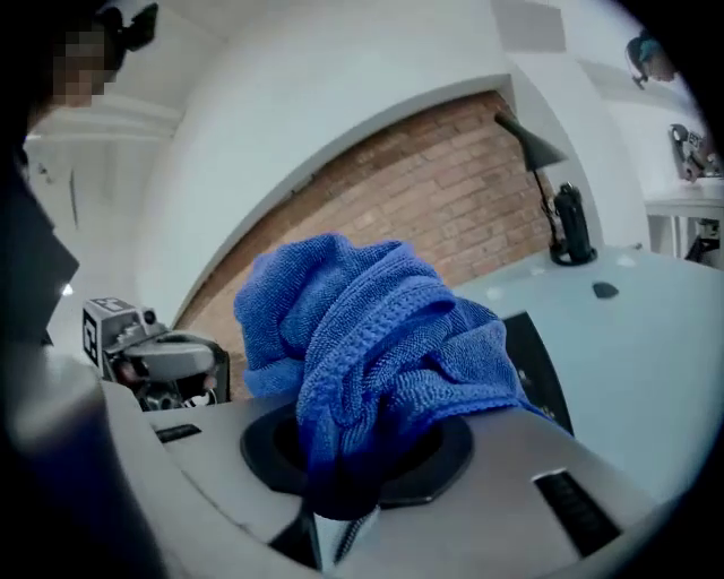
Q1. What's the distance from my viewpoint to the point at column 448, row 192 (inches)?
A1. 21.7in

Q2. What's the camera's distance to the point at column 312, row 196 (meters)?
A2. 0.702m

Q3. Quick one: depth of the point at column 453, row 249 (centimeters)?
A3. 60.2cm

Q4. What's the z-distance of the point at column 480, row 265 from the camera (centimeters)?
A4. 58.5cm

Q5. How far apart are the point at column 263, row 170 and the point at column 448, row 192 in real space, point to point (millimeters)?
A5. 754mm

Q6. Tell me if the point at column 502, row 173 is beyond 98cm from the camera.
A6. No

